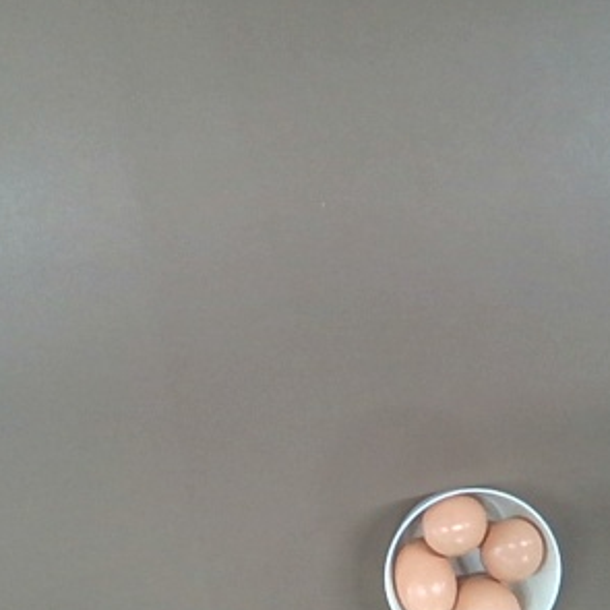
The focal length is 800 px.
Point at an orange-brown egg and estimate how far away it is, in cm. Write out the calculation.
Pixel: (513, 542)
Edges: (482, 558), (544, 542)
Size in the image = √((544 - 482)² + (558 - 542)²) = 64 px
Real size ≈ 4.3 cm
Distance = focal length × real size / size in the image = 800 × 4.3 / 64 = 53.8 cm
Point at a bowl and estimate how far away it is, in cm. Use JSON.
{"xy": [538, 590], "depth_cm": 54.8}
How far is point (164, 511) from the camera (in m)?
0.57
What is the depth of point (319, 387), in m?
0.57
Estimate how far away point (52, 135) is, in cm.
54.5
